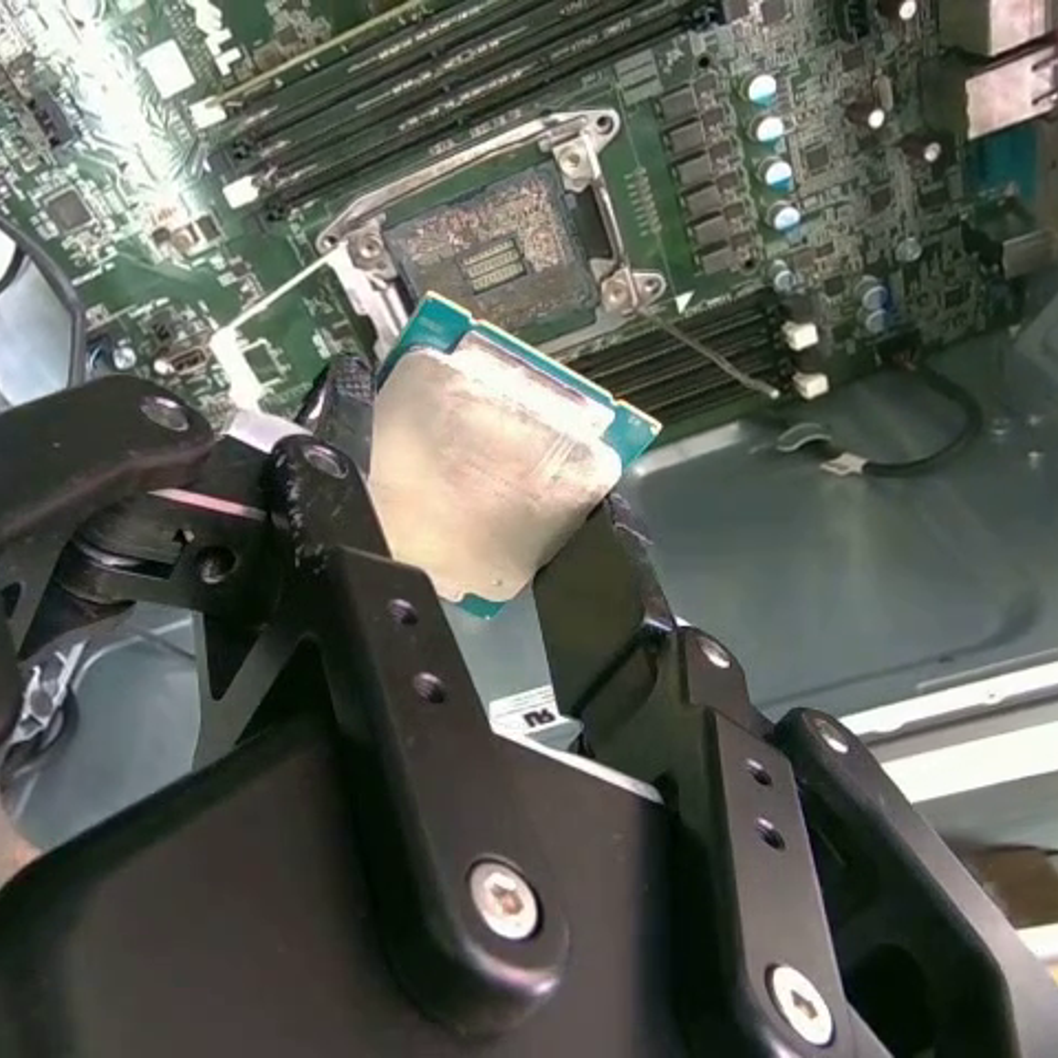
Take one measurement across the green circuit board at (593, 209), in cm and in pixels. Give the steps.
Actual span ≈ 31.7 cm
Edge pixels: (3, 209), (979, 209)
Apparent span = 979 - 3 = 976 px
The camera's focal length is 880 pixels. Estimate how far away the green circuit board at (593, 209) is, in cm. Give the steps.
Distance from the camera = focal length × actual span / apparent span = 880 × 31.7 / 976 = 28.6 cm
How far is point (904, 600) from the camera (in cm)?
23.9
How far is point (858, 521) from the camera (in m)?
0.269
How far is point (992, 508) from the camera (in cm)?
24.8
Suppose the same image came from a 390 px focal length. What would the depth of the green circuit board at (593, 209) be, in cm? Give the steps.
Distance from the camera = focal length × actual span / apparent span = 390 × 31.7 / 976 = 12.7 cm
